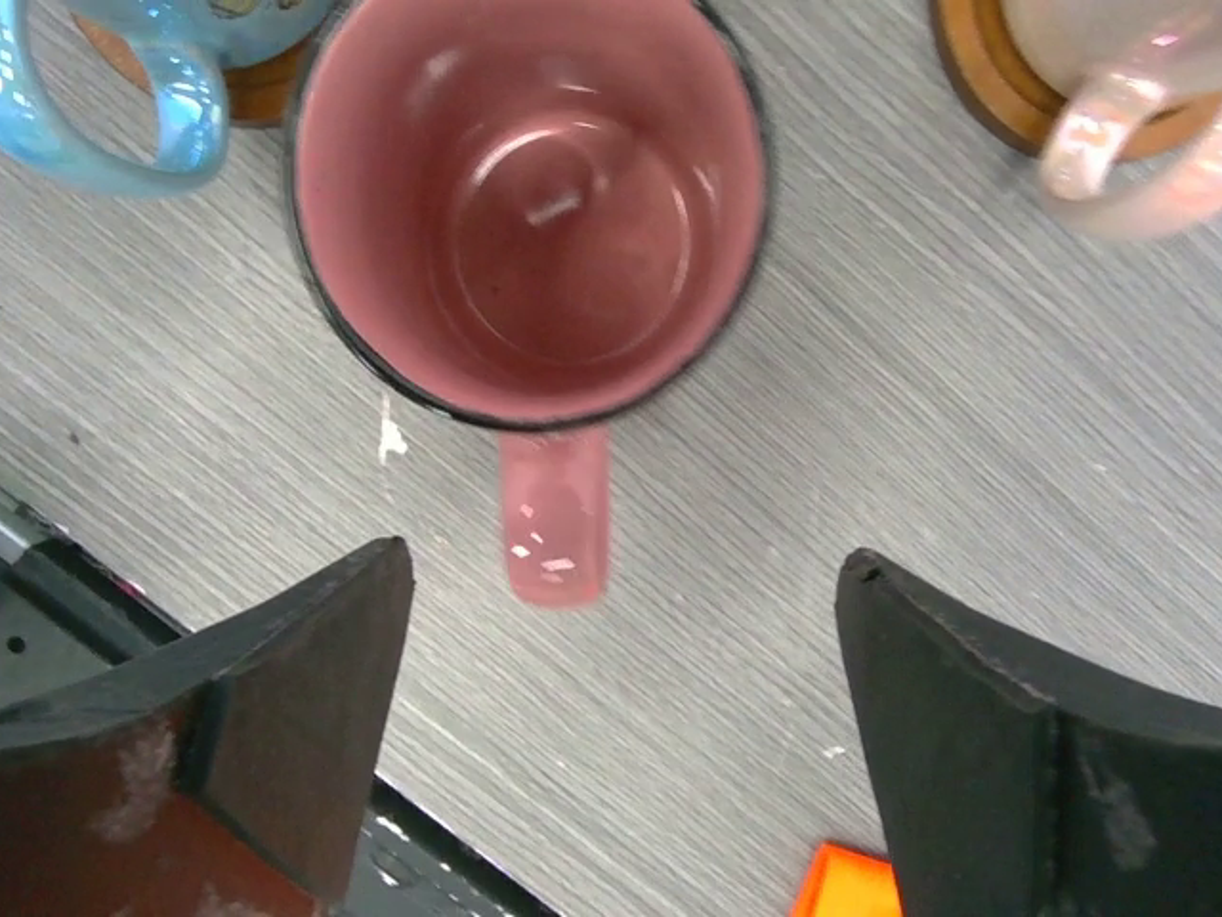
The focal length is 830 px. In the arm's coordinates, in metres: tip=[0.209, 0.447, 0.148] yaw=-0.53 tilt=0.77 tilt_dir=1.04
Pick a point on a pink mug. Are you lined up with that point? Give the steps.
Pink mug: at (1133, 56)
Going straight down, the gripper lands at: (624, 481)
Error right in the image ≈ 0.131 m
Error up in the image ≈ 0.117 m
Image right, in the arm's axes = (cos(yaw), sin(yaw)) = (cos(-0.53), sin(-0.53)) = (0.863, -0.506)
Image up, in the arm's axes = (-sin(yaw), cos(yaw)) = (0.506, 0.863)
Move = error right × image right + error up × image up = 0.131 × (0.863, -0.506) + 0.117 × (0.506, 0.863) = (0.172, 0.035) m
New position = tip + move = (0.209, 0.447) + (0.172, 0.035) = (0.381, 0.482) m
Length of the move = √(0.172² + 0.035²) = 0.176 m
Lined up (within 0.02 m)? 0.176 ≥ 0.02, so no
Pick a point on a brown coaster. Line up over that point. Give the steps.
Brown coaster: at (1009, 100)
Going straight down, the gripper lands at: (624, 481)
Error right in the image ≈ 0.118 m
Error up in the image ≈ 0.119 m
Image right, in the arm's axes = (cos(yaw), sin(yaw)) = (cos(-0.53), sin(-0.53)) = (0.863, -0.506)
Image up, in the arm's axes = (-sin(yaw), cos(yaw)) = (0.506, 0.863)
Move = error right × image right + error up × image up = 0.118 × (0.863, -0.506) + 0.119 × (0.506, 0.863) = (0.162, 0.043) m
New position = tip + move = (0.209, 0.447) + (0.162, 0.043) = (0.371, 0.490) m
Length of the move = √(0.162² + 0.043²) = 0.168 m
Lined up to begin with (within 0.02 m)? 0.168 ≥ 0.02, so no
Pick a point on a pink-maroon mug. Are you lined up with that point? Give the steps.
Pink-maroon mug: at (526, 134)
Going straight down, the gripper lands at: (624, 481)
Error right in the image ≈ -0.030 m
Error up in the image ≈ 0.109 m
Image right, in the arm's axes = (cos(yaw), sin(yaw)) = (cos(-0.53), sin(-0.53)) = (0.863, -0.506)
Image up, in the arm's axes = (-sin(yaw), cos(yaw)) = (0.506, 0.863)
Move = error right × image right + error up × image up = -0.030 × (0.863, -0.506) + 0.109 × (0.506, 0.863) = (0.029, 0.109) m
New position = tip + move = (0.209, 0.447) + (0.029, 0.109) = (0.238, 0.556) m
Length of the move = √(0.029² + 0.109²) = 0.113 m
Lined up (within 0.02 m)? 0.113 ≥ 0.02, so no
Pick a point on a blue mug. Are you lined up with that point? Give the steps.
Blue mug: at (193, 39)
Going straight down, the gripper lands at: (624, 481)
Error right in the image ≈ -0.114 m
Error up in the image ≈ 0.124 m
Image right, in the arm's axes = (cos(yaw), sin(yaw)) = (cos(-0.53), sin(-0.53)) = (0.863, -0.506)
Image up, in the arm's axes = (-sin(yaw), cos(yaw)) = (0.506, 0.863)
Move = error right × image right + error up × image up = -0.114 × (0.863, -0.506) + 0.124 × (0.506, 0.863) = (-0.036, 0.165) m
New position = tip + move = (0.209, 0.447) + (-0.036, 0.165) = (0.173, 0.612) m
Length of the move = √((-0.036)² + 0.165²) = 0.169 m
Lined up (within 0.02 m)? 0.169 ≥ 0.02, so no
